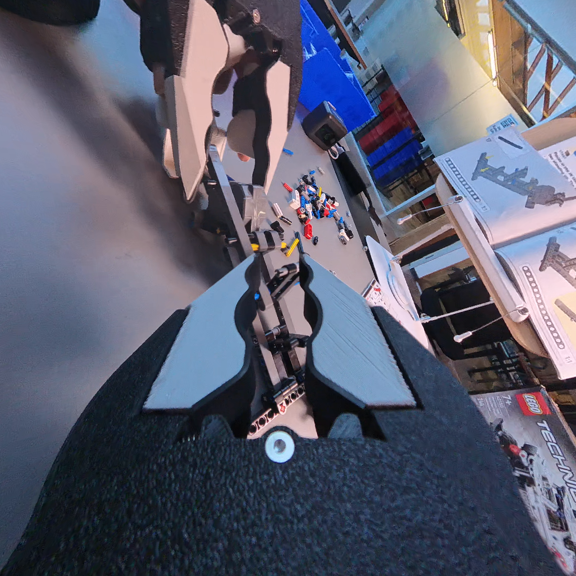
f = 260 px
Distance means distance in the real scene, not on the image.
The point at (566, 519) is how far from the point at (543, 38)?
511.3 cm
what depth is the point at (92, 363) at
12.4 cm
How far does the camera sit from the point at (543, 38)?
309.0 cm
Which of the two, the point at (440, 432) or the point at (566, 519), is further from the camera?
the point at (566, 519)
depth from camera for the point at (570, 519)
30.9 cm
